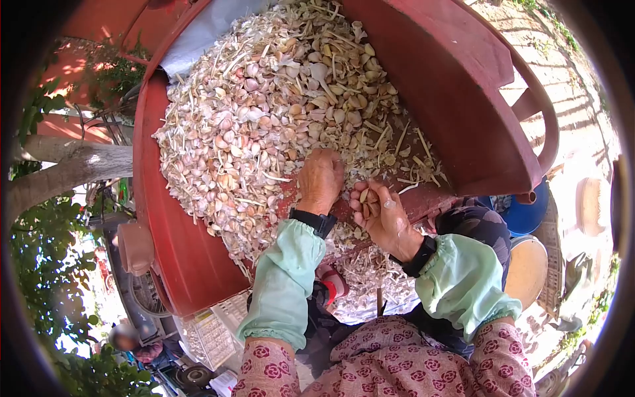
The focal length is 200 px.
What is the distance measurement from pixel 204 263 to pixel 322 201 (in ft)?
1.088

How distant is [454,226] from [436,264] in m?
0.129

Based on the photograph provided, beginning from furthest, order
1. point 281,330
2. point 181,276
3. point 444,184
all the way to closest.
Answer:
point 181,276 → point 444,184 → point 281,330

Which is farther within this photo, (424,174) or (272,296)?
(424,174)

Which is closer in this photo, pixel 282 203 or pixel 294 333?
pixel 294 333

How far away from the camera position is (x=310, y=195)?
0.340 meters

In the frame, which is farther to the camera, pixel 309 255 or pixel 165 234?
pixel 165 234

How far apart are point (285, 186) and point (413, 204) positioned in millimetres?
280

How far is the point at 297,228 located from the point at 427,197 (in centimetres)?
23.9

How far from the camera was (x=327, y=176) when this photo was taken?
33.5cm

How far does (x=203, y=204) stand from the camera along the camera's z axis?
428mm

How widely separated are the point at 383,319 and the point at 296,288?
27.3 centimetres

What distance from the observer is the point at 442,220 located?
0.435 metres

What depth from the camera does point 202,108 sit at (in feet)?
1.033

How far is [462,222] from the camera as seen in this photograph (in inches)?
11.57

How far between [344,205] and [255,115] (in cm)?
25.2

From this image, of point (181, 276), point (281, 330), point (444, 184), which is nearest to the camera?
point (281, 330)

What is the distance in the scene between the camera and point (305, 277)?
11.52 inches

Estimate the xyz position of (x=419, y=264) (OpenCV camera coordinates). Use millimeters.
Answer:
(153, 86, 265)

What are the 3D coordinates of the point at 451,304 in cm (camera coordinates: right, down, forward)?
(20.6, 15.0, 23.4)

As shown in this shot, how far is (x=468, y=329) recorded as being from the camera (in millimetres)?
177

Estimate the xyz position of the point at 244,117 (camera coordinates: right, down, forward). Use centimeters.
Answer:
(-14.4, -17.7, 36.1)

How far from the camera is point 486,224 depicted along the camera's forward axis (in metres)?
0.244
